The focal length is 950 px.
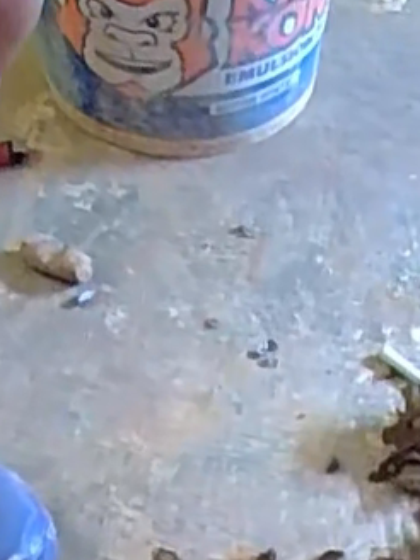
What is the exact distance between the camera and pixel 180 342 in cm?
73.4

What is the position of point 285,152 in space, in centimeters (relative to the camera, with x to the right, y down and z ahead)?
(7.0, -11.7, 86.7)

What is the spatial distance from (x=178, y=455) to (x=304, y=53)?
14.48 inches

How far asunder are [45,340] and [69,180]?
0.169 m

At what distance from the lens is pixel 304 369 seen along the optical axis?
2.377 feet

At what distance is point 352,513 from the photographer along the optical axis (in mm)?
658

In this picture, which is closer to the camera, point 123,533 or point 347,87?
point 123,533

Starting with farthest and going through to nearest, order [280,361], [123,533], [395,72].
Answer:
[395,72] > [280,361] > [123,533]

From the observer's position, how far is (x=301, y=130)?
88.0cm

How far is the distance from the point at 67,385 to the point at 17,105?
0.974ft

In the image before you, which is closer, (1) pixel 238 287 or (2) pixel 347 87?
(1) pixel 238 287

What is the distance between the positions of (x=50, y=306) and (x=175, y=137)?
0.191 meters

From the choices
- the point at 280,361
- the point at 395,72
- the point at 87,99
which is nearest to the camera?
the point at 280,361

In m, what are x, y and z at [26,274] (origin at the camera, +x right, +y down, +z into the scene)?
(-0.147, -0.006, 0.773)

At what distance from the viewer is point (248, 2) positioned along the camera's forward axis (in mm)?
731

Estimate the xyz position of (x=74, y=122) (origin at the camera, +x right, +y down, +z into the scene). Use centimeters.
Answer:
(-12.6, -14.7, 88.0)

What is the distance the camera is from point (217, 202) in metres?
0.820

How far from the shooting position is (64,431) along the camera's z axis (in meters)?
0.693

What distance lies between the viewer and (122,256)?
2.603ft

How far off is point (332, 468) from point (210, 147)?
12.21 inches

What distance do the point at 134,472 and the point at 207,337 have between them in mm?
121

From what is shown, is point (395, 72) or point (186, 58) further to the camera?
point (395, 72)

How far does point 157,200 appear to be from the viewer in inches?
32.11
